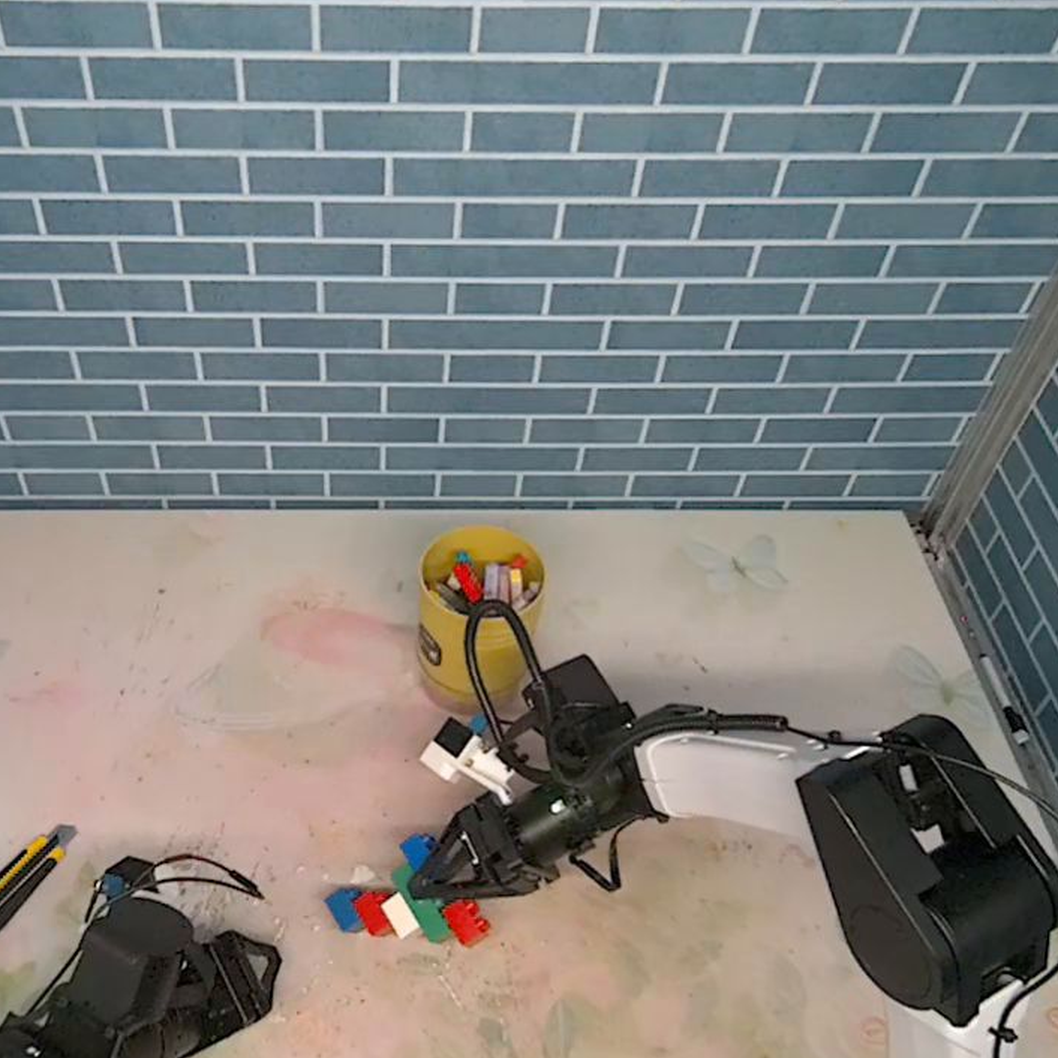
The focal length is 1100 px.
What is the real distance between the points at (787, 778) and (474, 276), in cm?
60.3
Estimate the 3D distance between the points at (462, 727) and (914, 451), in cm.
64.7
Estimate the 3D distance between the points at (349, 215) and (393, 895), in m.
0.59
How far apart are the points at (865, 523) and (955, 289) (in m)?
0.28
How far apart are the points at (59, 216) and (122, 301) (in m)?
0.10
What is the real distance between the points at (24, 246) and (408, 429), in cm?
41.7
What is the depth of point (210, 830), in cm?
99.1
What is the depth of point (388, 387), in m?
1.13
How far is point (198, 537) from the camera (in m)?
1.22
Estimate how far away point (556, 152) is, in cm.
94.3
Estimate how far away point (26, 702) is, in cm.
108.3
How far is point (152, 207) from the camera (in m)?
0.98
